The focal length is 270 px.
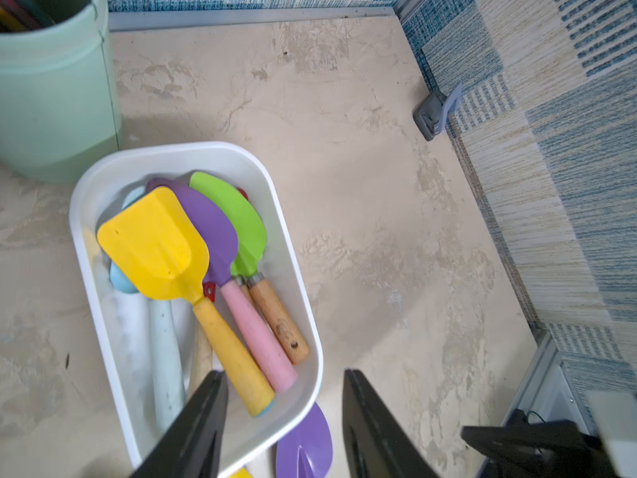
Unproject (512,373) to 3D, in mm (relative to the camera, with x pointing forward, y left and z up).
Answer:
(558, -360, -235)

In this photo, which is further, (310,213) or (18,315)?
(310,213)

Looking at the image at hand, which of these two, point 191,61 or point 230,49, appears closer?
point 191,61

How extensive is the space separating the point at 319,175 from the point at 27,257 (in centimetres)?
31.6

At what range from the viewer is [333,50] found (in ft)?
1.441

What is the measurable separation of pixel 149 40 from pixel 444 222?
51.6 cm

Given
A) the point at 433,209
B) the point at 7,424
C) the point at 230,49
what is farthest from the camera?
the point at 433,209

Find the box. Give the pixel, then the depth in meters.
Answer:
(172, 149), 0.208 meters

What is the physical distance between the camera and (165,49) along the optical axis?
11.01 inches

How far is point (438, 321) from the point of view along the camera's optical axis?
1.524 ft

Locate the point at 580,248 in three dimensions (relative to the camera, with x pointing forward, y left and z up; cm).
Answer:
(56.6, -48.4, -1.5)

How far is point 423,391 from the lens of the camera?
1.373 ft

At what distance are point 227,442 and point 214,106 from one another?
323 millimetres

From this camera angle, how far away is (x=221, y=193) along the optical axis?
25.0cm

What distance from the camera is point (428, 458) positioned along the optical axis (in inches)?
15.81

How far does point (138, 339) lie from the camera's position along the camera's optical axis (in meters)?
0.223

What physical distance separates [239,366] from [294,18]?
47.5cm

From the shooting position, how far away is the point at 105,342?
163 mm
